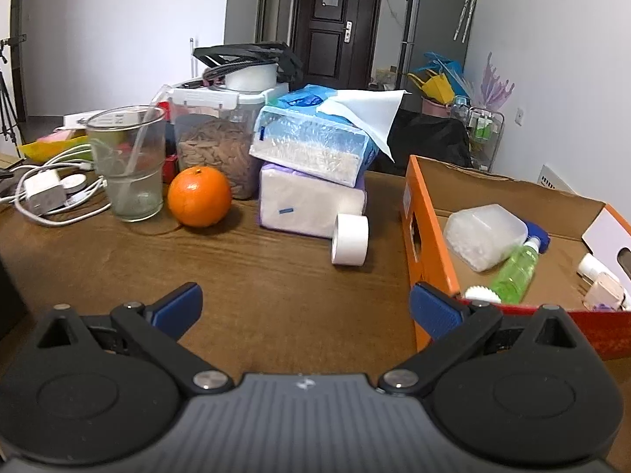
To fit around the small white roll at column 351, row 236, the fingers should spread 1 inch.
